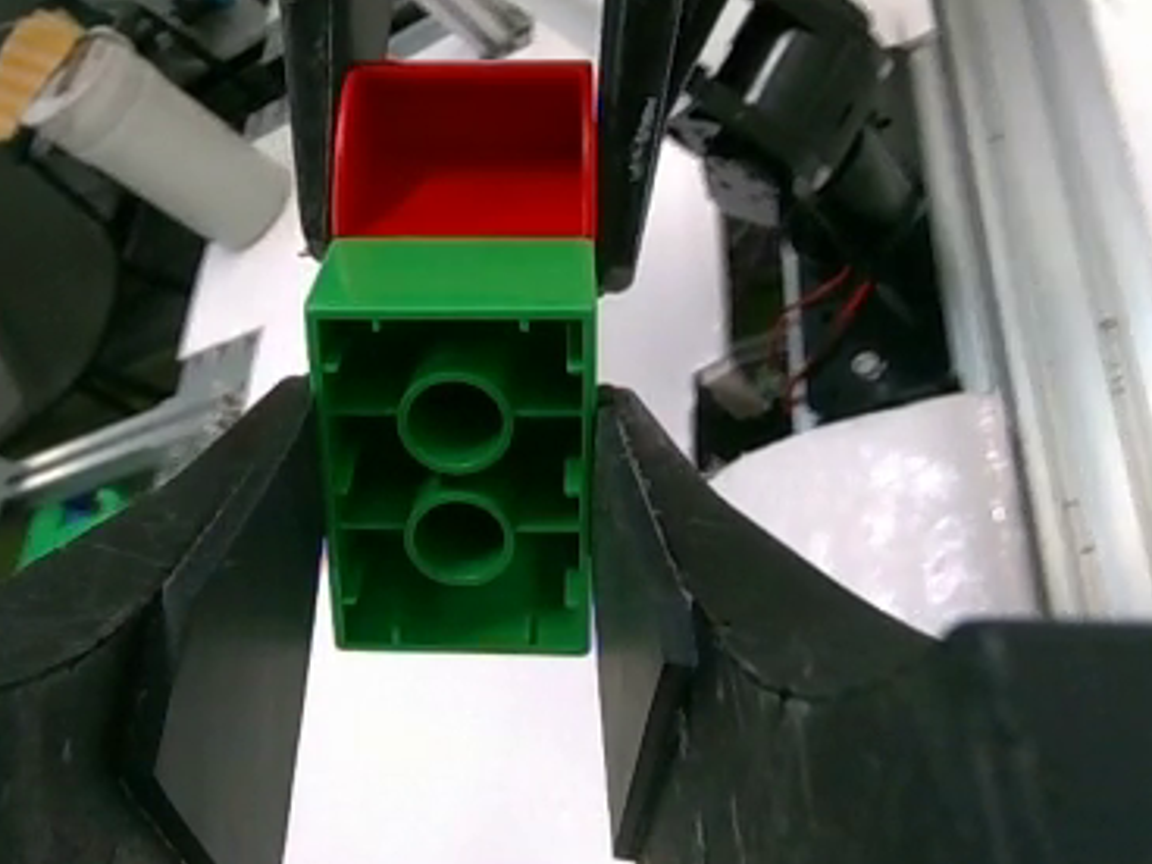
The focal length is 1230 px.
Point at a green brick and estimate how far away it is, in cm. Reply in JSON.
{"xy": [455, 345], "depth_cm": 13.8}
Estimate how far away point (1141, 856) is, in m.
0.03
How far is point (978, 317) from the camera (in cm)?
52.8
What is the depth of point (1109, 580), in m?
0.45
